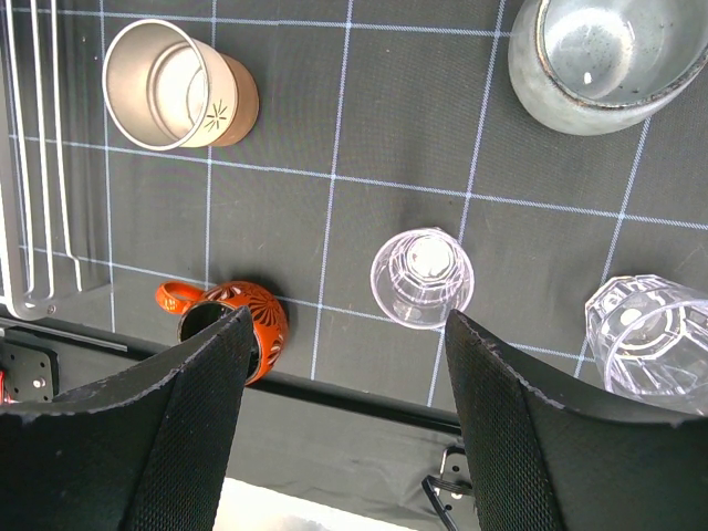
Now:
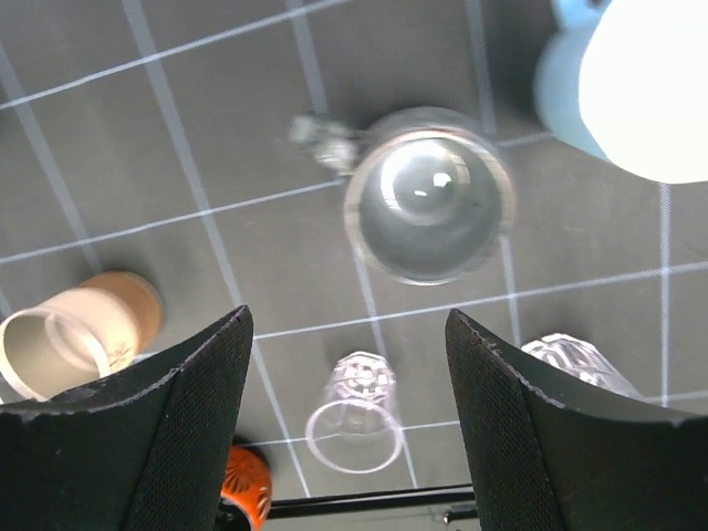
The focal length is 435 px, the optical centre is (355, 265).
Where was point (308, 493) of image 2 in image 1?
[312, 375]
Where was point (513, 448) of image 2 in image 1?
on the gripper
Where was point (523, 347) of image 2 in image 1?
[606, 280]
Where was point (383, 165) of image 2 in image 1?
[546, 30]
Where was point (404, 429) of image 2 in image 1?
[443, 333]
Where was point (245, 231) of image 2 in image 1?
[376, 60]
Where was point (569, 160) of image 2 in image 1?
out of view
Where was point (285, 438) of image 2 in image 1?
[318, 302]
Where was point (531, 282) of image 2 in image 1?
[644, 209]
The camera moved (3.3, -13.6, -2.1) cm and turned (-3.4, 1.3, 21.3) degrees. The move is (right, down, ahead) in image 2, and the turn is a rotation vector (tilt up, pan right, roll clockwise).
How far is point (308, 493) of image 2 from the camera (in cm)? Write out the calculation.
In image 1: (312, 375)
Lens distortion: small
Without the rotation = (312, 375) rotated by (3.4, -1.3, -21.3) degrees = (341, 358)
Shift in y = 358 - 493 = -135 px
Pixels from centre = 358 - 265 = 93 px
Depth = (focal length * move down - pixels from centre * move ahead) / shift = (435 * (-13.6) - 93 * (-2.1)) / (-135) = (-5916 - (-195.3)) / (-135) = -5720.7 / (-135) = 42.4 cm
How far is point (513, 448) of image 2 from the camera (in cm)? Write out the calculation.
In image 1: it moves with the camera, so can't triangulate
Depth by eye ~ 8.5 cm
